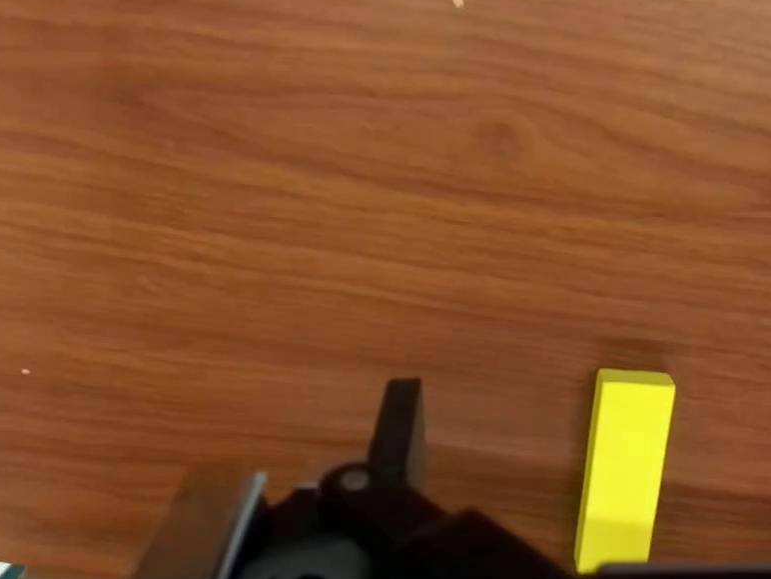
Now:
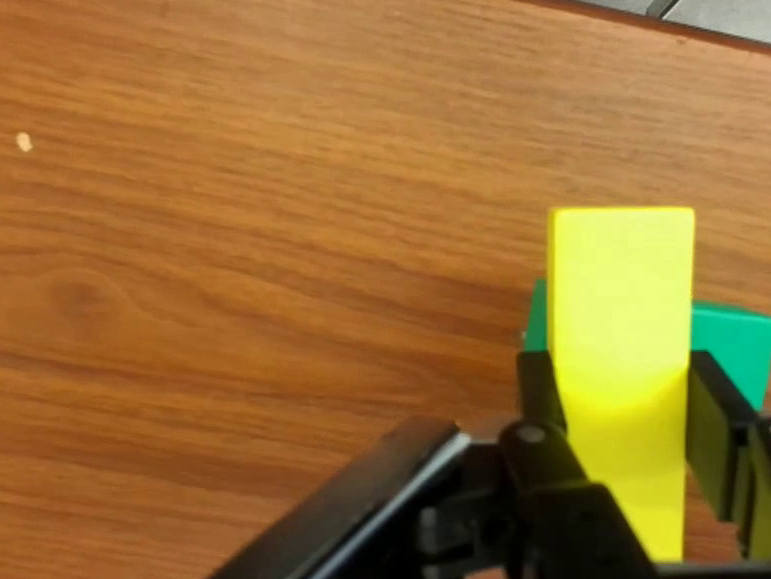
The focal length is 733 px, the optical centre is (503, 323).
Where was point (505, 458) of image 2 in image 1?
on the gripper
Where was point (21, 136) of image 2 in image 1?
out of view
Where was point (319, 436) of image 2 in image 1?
[691, 251]
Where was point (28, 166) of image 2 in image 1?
[459, 20]
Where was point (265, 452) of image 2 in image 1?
[646, 265]
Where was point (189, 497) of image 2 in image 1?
[581, 303]
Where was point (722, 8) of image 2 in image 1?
out of view
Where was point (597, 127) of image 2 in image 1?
out of view
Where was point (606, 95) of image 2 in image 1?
out of view
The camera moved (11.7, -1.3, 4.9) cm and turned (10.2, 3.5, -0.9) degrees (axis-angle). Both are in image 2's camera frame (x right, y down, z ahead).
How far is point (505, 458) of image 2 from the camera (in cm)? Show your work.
Match in image 1: it moves with the camera, so can't triangulate
Depth ~ 12.0 cm
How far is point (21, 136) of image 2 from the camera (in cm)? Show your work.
Match in image 1: out of view, so can't triangulate
Depth ~ 22.8 cm
